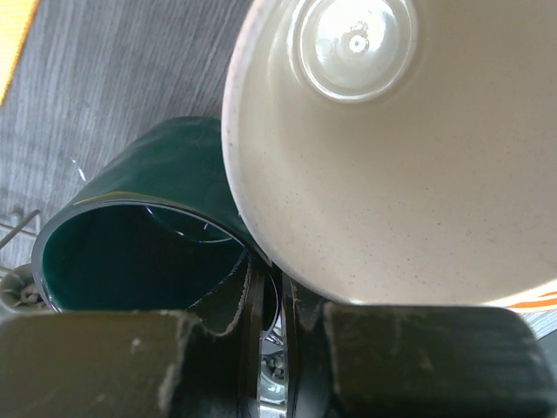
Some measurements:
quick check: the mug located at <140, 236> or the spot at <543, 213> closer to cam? The spot at <543, 213>
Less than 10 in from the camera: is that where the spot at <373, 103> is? Yes
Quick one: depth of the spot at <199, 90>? 7.1 in
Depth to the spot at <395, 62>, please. 6.6 in
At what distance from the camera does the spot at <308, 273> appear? 3.1 in
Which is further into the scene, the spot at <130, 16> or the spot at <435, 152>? The spot at <130, 16>
